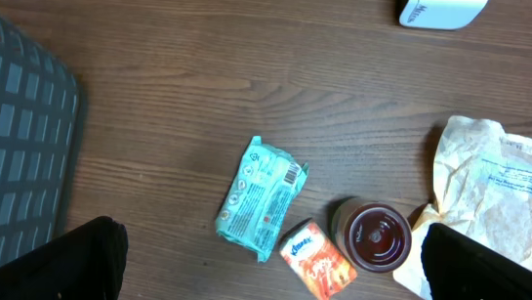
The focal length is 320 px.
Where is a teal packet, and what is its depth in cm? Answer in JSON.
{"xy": [268, 181], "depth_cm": 36.5}
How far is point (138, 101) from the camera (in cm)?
40.3
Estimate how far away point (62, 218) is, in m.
0.380
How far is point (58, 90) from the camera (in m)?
0.321
